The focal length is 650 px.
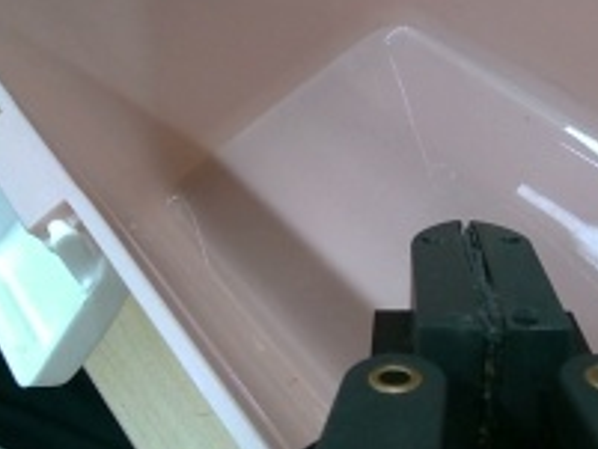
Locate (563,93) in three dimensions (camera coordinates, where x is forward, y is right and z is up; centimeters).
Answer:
(23.9, 10.3, 5.1)

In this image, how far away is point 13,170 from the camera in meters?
0.129

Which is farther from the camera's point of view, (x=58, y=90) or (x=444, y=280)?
(x=58, y=90)

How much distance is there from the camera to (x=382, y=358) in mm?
73

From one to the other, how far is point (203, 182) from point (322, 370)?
4.15 inches

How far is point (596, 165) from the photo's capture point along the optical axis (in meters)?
0.230

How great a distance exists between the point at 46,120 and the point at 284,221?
0.090 meters

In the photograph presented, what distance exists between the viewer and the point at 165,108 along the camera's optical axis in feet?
0.883

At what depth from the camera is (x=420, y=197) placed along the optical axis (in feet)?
0.819

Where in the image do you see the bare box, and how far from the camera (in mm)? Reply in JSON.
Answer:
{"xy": [376, 57], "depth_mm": 297}

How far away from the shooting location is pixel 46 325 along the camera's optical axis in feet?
0.451

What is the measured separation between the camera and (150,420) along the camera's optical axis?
0.237 meters

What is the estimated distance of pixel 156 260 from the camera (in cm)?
27.4

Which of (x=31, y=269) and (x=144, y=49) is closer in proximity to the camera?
(x=31, y=269)

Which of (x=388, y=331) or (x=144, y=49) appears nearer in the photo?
(x=388, y=331)

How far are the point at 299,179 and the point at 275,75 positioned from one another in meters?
0.051

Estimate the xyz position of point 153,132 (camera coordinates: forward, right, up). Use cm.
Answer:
(27.2, -5.6, 3.7)

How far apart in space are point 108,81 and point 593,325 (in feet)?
0.625
